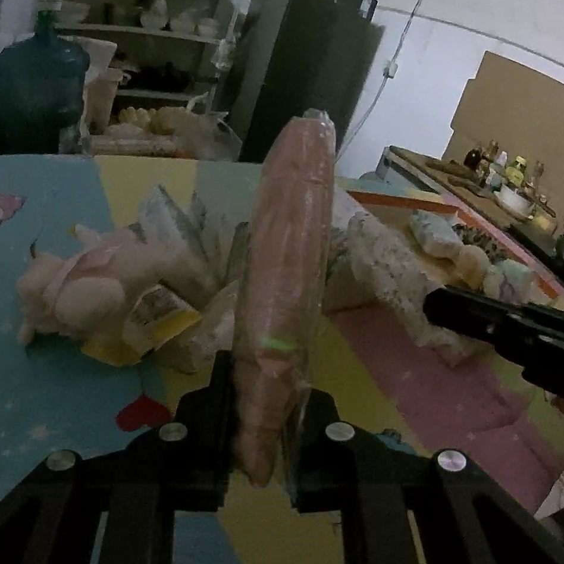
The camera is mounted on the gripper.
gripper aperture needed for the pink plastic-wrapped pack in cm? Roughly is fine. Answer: 2 cm
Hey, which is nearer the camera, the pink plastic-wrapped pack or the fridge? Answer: the pink plastic-wrapped pack
